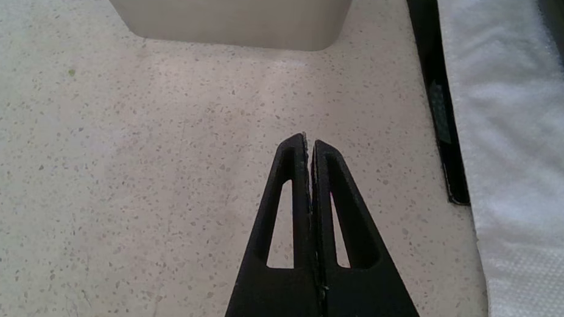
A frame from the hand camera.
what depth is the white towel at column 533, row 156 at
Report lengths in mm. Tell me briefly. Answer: In camera coordinates, the white towel at column 533, row 156 has a depth of 304 mm.
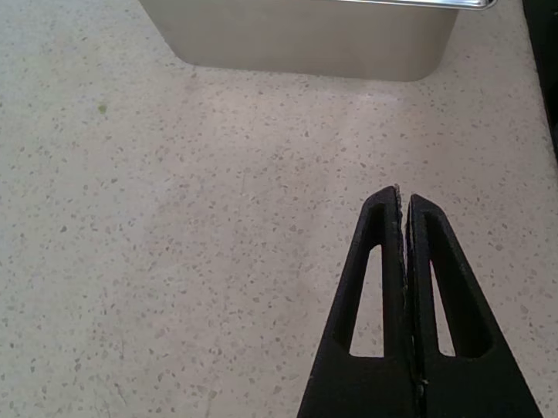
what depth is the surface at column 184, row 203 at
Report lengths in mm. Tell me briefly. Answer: In camera coordinates, the surface at column 184, row 203 has a depth of 328 mm.
